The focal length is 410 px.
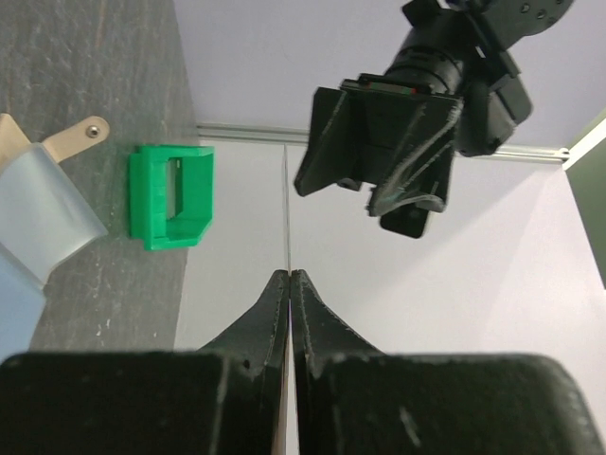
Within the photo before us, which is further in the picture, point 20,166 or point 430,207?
point 430,207

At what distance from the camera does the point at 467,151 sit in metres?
0.37

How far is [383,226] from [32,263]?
27.7 centimetres

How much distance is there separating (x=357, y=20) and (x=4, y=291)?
0.71 meters

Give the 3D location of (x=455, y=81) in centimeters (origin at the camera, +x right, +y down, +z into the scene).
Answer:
(11.4, -10.9, 30.7)

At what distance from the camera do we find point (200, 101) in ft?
3.02

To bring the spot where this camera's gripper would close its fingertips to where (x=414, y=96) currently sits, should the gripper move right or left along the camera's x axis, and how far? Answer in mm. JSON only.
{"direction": "right", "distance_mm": 73}

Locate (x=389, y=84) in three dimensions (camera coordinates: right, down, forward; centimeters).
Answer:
(5.6, -9.3, 26.8)

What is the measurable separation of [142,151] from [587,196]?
218.4cm

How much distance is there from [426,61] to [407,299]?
634mm

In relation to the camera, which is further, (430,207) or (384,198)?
(430,207)

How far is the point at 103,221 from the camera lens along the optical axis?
409 mm

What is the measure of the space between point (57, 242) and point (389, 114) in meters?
0.24

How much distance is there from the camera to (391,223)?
36.9 cm

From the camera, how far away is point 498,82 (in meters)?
0.33

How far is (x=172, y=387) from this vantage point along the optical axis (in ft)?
0.10

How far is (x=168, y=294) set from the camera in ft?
2.29

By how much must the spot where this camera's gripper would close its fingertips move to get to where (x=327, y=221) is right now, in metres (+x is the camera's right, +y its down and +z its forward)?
(0.059, -0.032, 0.778)

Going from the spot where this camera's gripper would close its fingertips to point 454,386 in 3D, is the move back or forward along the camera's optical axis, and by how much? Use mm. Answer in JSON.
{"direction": "back", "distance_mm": 117}

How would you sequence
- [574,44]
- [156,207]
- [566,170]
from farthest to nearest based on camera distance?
[566,170] → [574,44] → [156,207]

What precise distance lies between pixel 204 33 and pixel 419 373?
85.0 cm

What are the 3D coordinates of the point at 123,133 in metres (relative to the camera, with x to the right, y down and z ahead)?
(-0.201, -0.106, 0.453)

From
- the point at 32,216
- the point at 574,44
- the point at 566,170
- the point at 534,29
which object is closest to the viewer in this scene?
the point at 32,216

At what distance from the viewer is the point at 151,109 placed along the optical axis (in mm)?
556

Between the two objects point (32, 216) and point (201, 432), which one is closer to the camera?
point (201, 432)

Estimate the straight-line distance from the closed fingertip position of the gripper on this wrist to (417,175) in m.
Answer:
0.16

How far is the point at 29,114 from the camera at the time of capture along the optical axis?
27.5 centimetres
